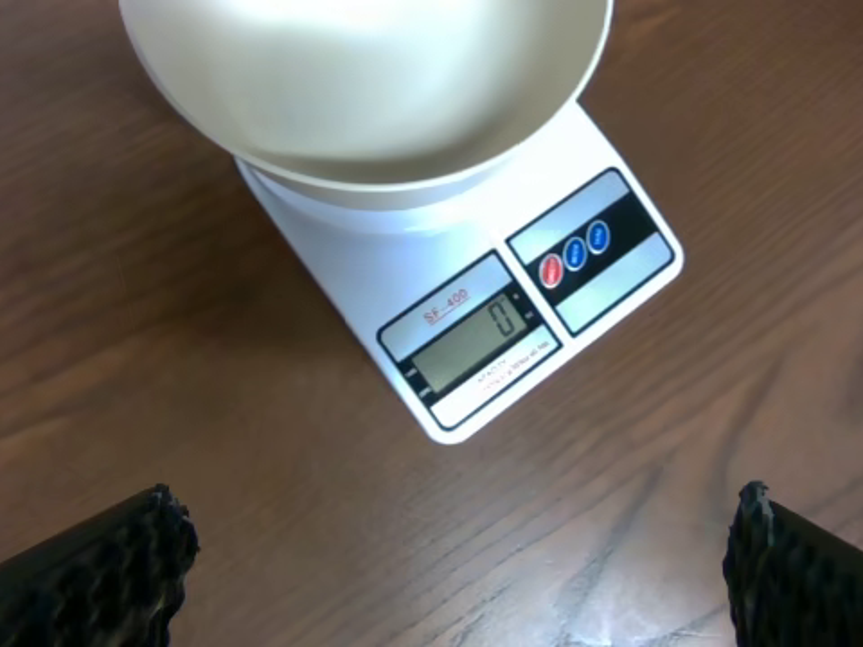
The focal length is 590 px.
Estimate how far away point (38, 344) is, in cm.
26.0
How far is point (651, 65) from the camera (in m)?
0.317
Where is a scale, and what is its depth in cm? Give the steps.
Location: (473, 299)
Edge pixels: (339, 309), (594, 125)
Size in the image = sqrt((594 - 339)**2 + (309 - 125)**2) = 314 px
Actual size ~ 15.0 cm
Depth = focal length * actual size / size in the image = 590 * 15.0 / 314 = 28.2 cm
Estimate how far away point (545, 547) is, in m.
0.267
